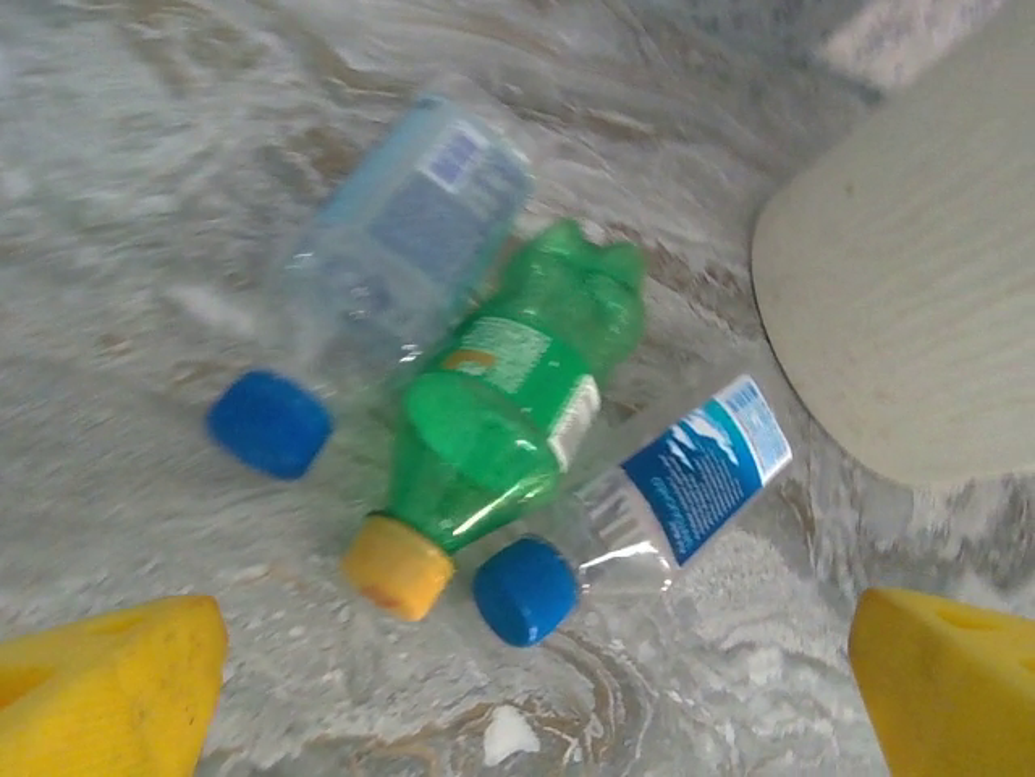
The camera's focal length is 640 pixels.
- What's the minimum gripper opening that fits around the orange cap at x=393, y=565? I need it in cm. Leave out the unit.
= 2.9
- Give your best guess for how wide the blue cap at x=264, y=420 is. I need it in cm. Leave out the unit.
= 3.0
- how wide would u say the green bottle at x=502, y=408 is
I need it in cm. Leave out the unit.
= 5.6
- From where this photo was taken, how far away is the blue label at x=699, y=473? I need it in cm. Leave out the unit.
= 22.9
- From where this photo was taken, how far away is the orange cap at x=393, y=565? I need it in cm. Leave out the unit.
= 17.6
